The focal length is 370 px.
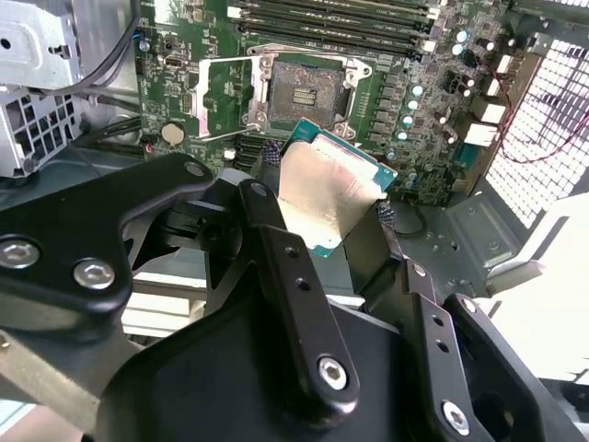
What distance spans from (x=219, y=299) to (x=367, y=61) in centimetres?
26.0

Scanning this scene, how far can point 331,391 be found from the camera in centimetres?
5.9

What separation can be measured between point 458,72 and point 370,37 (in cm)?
8.0

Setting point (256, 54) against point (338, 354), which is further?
point (256, 54)

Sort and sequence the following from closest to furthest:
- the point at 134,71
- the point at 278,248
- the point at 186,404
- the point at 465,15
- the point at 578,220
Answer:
the point at 186,404
the point at 278,248
the point at 578,220
the point at 465,15
the point at 134,71

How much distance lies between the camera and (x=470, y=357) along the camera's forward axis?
0.101m

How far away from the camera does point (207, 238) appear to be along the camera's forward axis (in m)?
0.107

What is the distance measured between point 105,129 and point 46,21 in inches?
5.39

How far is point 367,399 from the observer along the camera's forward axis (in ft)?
0.225

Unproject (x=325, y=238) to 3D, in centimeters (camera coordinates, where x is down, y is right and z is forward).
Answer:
(0.9, 1.4, 16.0)

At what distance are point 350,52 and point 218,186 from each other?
0.746 ft

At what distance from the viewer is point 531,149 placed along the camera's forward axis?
0.258m

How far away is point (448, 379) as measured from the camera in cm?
7.5

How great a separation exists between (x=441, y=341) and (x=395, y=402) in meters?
0.022

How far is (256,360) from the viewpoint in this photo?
6.5 centimetres

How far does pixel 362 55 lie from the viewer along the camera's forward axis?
0.292 metres

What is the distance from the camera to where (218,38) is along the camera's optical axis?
0.288 metres

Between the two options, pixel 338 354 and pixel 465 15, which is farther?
pixel 465 15

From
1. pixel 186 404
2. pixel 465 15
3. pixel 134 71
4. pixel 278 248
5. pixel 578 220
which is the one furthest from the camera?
pixel 134 71

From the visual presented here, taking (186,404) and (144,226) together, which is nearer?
(186,404)

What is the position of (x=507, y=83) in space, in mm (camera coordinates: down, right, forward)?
(-108, 170, 287)

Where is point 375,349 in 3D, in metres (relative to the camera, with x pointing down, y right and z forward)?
(0.029, 0.018, 0.081)

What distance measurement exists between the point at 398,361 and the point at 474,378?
32mm
